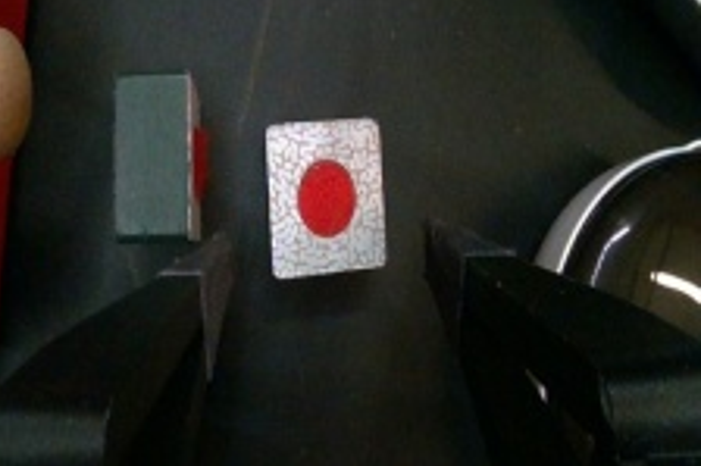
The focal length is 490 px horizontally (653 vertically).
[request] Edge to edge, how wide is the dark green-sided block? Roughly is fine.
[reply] 2 cm.
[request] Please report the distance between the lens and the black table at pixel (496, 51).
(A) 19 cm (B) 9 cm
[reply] A
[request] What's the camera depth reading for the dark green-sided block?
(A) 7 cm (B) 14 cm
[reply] B
